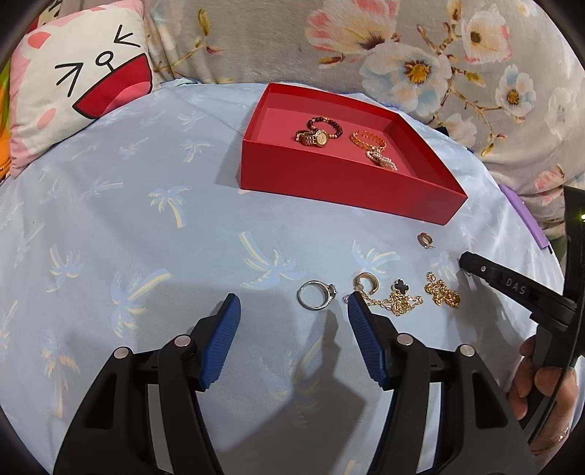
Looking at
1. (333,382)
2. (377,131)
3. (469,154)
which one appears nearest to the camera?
(333,382)

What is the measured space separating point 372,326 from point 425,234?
166 millimetres

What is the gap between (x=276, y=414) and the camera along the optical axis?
8.7 centimetres

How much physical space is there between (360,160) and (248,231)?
193 millimetres

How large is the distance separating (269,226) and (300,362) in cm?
10.1

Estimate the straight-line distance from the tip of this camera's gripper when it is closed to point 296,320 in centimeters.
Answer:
1.5

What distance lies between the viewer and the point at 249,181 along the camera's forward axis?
188 millimetres

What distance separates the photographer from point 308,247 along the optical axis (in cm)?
16.5

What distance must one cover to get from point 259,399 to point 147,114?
400 mm

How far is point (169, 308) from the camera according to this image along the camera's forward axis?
112 mm

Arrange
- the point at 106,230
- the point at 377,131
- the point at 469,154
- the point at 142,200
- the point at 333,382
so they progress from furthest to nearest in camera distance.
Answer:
the point at 469,154, the point at 377,131, the point at 142,200, the point at 106,230, the point at 333,382

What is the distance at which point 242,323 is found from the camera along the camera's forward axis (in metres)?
0.118

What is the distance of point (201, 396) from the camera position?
0.085 metres

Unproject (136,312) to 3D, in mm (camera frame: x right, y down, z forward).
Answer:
(-92, 45, 103)

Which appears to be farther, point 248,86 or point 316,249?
point 248,86

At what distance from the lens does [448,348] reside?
12.6 centimetres

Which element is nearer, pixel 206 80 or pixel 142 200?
pixel 142 200

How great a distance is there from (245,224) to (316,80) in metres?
0.433

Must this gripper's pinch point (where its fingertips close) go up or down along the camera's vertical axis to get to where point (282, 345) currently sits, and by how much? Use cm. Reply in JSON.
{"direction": "down", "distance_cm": 2.5}

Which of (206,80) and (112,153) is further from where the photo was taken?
(206,80)

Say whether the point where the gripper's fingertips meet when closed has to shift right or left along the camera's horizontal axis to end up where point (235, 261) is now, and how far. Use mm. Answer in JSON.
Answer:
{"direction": "left", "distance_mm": 37}

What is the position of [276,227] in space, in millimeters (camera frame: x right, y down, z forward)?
(-12, -8, 172)

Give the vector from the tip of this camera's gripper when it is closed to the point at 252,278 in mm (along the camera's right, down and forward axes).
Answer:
(-25, -9, 8)

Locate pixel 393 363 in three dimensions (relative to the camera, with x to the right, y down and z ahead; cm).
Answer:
(3.6, 4.5, 6.5)

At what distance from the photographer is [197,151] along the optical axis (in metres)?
0.223

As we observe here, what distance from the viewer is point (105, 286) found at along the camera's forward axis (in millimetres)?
106

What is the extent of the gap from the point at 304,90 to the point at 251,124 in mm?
203
